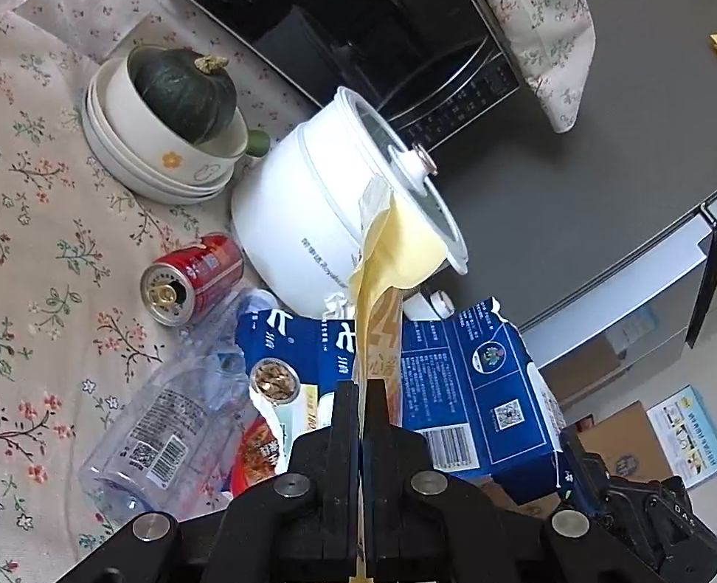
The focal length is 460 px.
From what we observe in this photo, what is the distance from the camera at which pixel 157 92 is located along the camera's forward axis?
32.5 centimetres

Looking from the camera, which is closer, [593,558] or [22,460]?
[593,558]

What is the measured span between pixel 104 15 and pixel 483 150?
26.88 inches

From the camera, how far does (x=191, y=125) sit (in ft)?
1.14

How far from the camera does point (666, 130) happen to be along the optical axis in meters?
0.59

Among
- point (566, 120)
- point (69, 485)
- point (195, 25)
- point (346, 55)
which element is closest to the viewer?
point (69, 485)

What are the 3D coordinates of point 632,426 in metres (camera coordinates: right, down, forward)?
(0.758, 0.380, 1.052)

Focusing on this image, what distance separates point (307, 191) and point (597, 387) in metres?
0.90

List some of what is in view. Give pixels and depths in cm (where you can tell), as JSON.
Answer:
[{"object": "red can", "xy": [191, 282], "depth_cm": 29.9}, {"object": "white electric pot", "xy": [324, 208], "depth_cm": 40.8}, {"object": "pale yellow snack bag", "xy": [401, 252]}, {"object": "crushed clear bottle", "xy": [161, 437]}, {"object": "torn blue carton", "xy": [456, 370]}, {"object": "grey fridge", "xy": [707, 90], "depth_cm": 55.4}]

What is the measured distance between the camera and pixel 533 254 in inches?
27.26

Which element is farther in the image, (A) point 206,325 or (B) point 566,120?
(B) point 566,120

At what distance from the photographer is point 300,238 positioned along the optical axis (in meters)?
0.42

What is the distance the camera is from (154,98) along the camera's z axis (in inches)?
12.83

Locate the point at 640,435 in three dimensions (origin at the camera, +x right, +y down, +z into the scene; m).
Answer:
(0.770, 0.401, 1.021)

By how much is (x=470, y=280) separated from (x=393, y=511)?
0.70 meters

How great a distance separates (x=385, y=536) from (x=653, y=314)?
735mm

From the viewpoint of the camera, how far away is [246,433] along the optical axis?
296 mm

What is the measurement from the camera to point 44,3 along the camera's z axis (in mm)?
322
